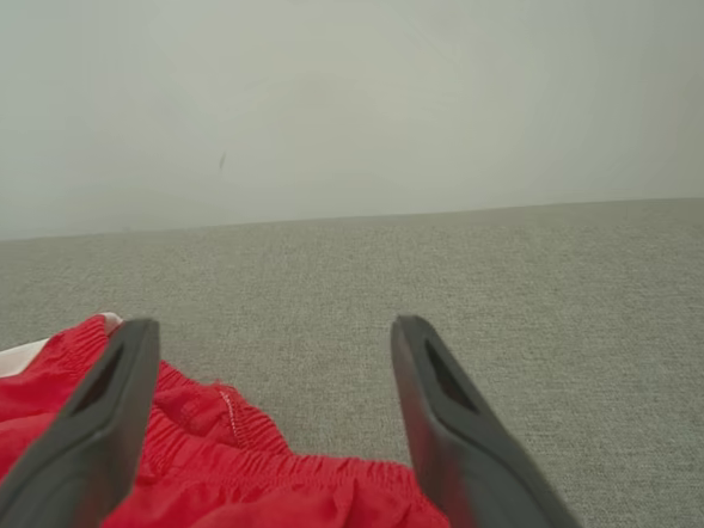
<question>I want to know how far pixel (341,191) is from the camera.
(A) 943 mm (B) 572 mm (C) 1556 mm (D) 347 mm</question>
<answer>(B)</answer>
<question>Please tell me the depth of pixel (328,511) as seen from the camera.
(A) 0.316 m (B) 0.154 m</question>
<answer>(B)</answer>
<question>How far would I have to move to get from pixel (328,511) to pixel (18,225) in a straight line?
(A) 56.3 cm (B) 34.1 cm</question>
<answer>(A)</answer>
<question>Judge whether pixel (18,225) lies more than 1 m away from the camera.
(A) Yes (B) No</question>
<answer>(B)</answer>
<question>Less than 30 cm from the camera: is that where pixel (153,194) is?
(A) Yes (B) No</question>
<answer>(B)</answer>
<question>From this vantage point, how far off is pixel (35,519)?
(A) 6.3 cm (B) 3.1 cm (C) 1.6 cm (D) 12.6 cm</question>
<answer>(A)</answer>
